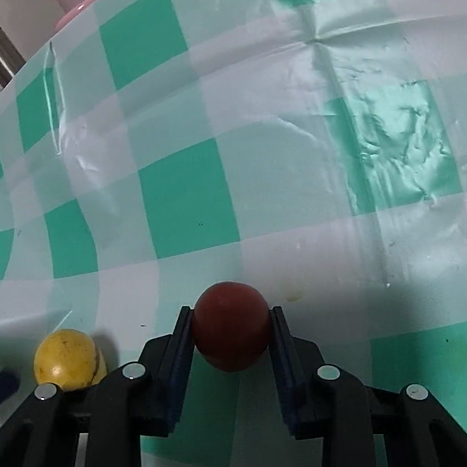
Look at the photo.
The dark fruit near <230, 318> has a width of 3.0 centimetres.
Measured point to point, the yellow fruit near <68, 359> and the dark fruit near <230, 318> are 9.0 centimetres apart.
